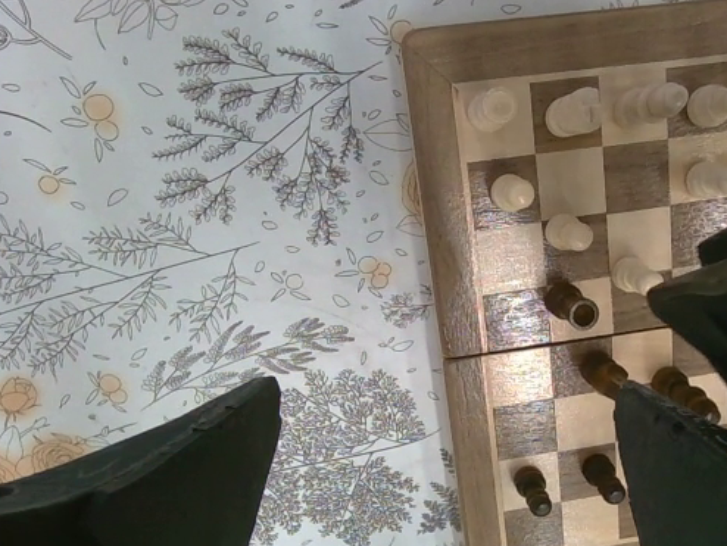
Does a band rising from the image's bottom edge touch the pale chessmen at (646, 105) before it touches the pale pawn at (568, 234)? No.
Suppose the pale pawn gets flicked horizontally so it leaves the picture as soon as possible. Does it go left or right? Right.
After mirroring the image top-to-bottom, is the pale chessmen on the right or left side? Right.
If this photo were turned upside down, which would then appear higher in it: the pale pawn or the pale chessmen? The pale pawn.
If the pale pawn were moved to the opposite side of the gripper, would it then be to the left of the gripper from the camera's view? Yes.
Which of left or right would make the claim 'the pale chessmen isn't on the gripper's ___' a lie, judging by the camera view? Right.
